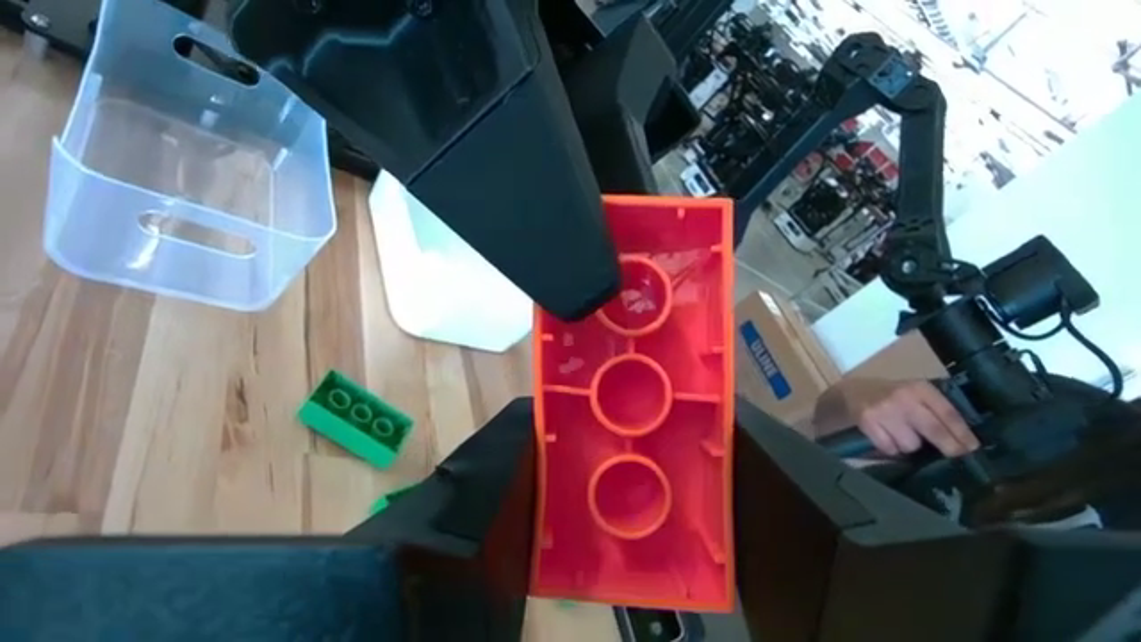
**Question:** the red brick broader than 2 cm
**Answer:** yes

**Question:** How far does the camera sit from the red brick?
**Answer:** 9.7 cm

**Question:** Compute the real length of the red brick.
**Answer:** 6.7 cm

